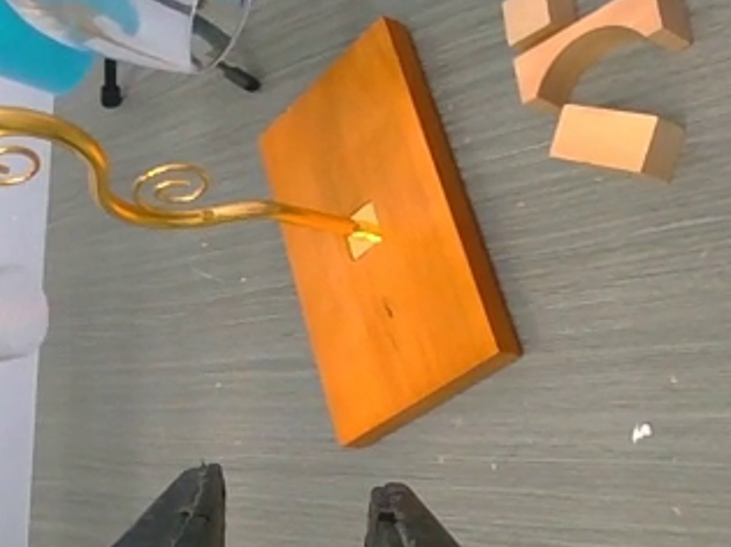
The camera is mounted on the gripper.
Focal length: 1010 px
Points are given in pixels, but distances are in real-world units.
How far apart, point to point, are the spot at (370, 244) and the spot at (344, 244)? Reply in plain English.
Around 2.0 centimeters, point to point.
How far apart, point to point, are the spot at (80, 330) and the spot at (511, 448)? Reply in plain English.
Around 45.3 centimeters, point to point.
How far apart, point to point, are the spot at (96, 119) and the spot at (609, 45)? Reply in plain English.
Around 49.6 centimeters, point to point.
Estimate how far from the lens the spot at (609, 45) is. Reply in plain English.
The depth is 47.9 centimeters.
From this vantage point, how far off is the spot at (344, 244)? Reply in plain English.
Its depth is about 57.0 centimeters.
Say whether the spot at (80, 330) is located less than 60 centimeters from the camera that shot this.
No
